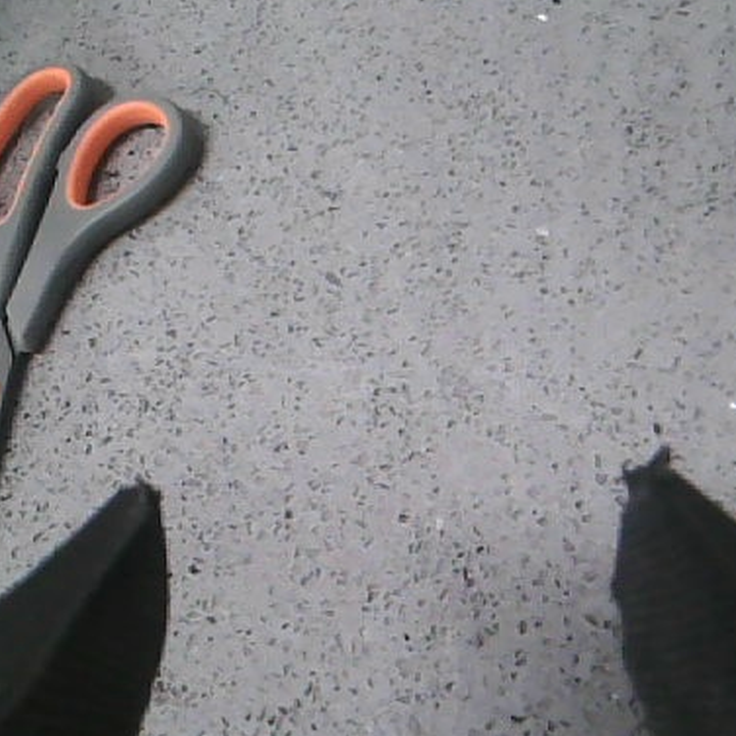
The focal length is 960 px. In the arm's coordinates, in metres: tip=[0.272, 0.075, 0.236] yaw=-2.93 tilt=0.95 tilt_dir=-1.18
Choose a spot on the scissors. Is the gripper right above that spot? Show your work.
Scissors: at (30, 257)
Spot straight below the gripper: (531, 708)
Offset right in the image ≈ -0.139 m
Offset up in the image ≈ 0.134 m
Image right, in the arm's axes = (cos(yaw), sin(yaw)) = (cos(-2.93), sin(-2.93)) = (-0.978, -0.210)
Image up, in the arm's axes = (-sin(yaw), cos(yaw)) = (0.210, -0.978)
Move = offset right × image right + offset up × image up = -0.139 × (-0.978, -0.210) + 0.134 × (0.210, -0.978) = (0.164, -0.102) m
Target = tip + move = (0.272, 0.075) + (0.164, -0.102) = (0.436, -0.027) m
Length of the move = √(0.164² + (-0.102)²) = 0.193 m
Lined up (within 0.02 m)? 0.193 ≥ 0.02, so no
